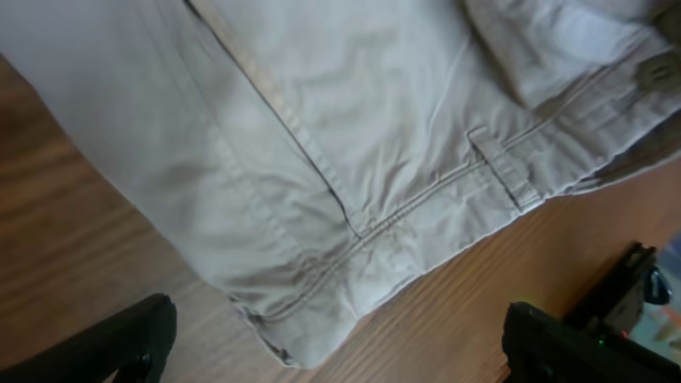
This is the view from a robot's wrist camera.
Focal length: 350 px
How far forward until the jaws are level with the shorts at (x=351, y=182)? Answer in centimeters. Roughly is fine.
12 cm
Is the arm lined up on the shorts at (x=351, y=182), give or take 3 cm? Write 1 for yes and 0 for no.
1
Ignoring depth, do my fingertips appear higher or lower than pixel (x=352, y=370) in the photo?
higher
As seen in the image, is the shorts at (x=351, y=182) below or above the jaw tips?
above
